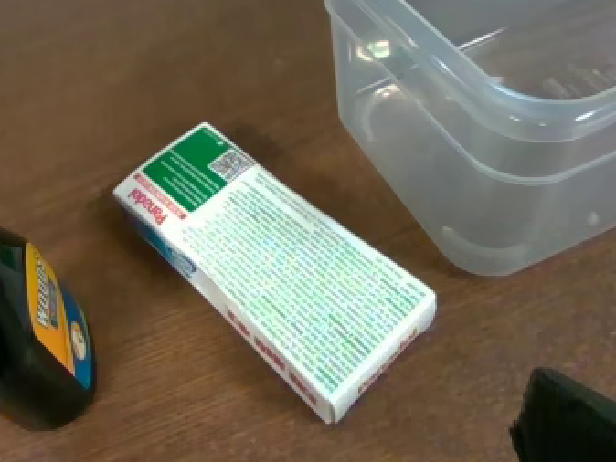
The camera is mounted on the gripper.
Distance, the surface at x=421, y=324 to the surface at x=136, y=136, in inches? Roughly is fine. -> The distance is about 7 inches.
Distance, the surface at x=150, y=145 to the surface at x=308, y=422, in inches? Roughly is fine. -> The distance is about 6 inches.
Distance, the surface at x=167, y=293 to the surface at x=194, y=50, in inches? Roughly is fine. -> The distance is about 6 inches.
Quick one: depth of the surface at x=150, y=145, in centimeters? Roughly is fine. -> Its depth is about 28 centimeters.
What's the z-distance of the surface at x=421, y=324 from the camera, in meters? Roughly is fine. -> That's 0.20 meters.
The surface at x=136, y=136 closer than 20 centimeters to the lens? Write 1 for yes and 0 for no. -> 0
